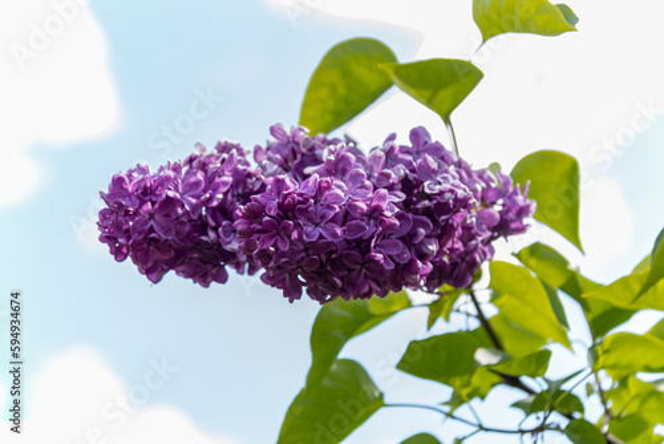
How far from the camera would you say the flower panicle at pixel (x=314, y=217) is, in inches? 17.8in.
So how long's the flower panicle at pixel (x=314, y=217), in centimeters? 17.0cm.
